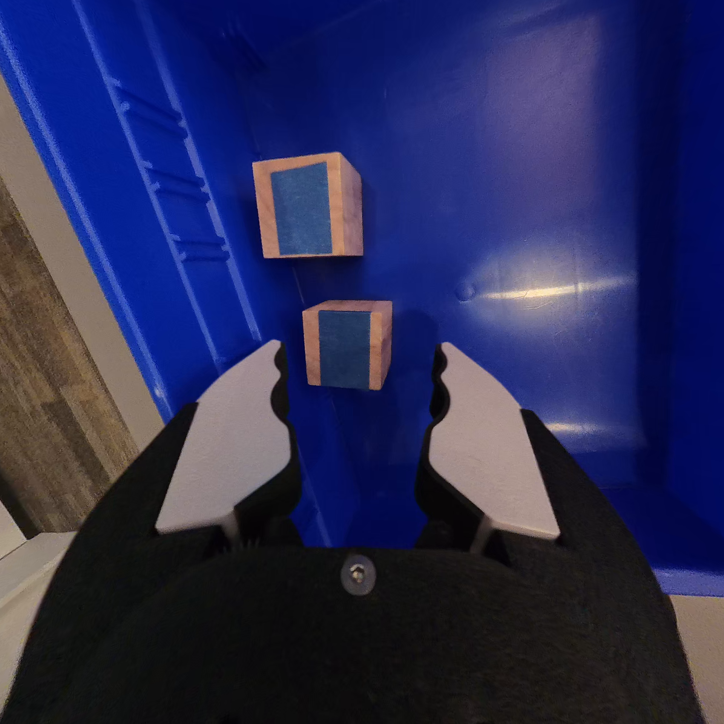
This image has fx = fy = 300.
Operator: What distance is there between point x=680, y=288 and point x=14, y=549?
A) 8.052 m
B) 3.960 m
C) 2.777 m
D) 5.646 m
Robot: C
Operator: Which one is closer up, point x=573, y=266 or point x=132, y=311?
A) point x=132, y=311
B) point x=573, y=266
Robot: A
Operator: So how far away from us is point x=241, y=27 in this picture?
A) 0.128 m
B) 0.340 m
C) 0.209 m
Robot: A
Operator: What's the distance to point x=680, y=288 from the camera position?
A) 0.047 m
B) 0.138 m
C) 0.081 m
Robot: B
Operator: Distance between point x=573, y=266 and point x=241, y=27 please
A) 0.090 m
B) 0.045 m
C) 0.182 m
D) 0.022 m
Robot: C
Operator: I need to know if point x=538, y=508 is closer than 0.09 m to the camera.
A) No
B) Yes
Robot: B
